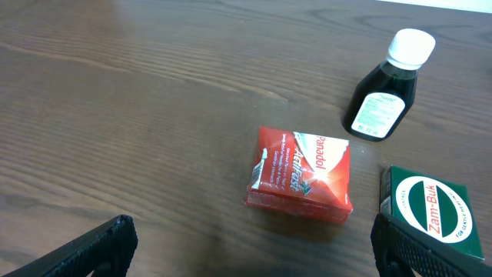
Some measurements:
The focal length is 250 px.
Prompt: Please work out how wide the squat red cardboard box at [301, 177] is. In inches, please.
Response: 3.1 inches

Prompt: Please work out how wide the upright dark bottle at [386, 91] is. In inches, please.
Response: 1.8 inches

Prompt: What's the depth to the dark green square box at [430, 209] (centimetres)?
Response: 19.5 centimetres

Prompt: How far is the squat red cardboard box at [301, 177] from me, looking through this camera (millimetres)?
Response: 205 millimetres

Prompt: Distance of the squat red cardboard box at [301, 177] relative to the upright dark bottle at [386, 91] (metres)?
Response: 0.110 metres

